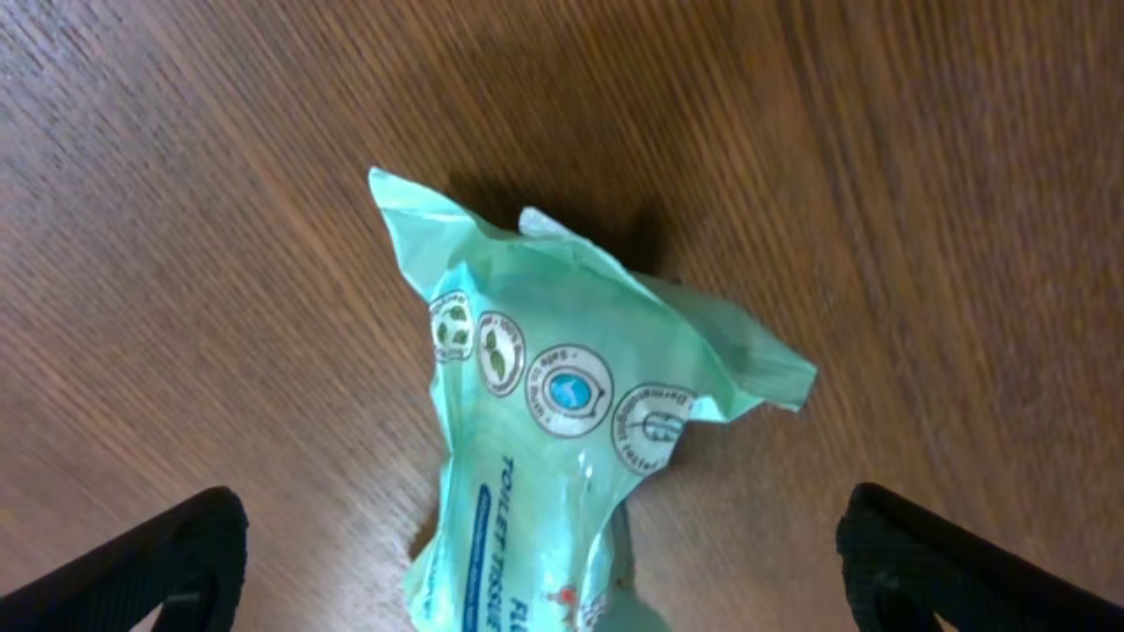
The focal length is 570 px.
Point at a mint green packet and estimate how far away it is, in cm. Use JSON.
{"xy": [590, 357], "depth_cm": 8.9}
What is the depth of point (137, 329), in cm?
13.3
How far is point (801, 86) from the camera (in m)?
0.119
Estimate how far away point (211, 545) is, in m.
0.080
